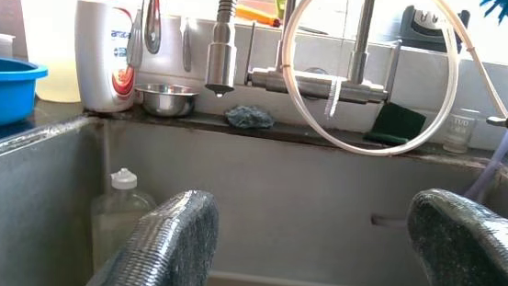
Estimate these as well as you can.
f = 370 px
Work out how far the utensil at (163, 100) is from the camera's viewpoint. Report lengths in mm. 476
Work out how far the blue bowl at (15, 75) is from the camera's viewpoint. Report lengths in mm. 338
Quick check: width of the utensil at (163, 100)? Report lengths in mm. 65
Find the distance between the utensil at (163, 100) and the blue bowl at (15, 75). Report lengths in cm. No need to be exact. 17
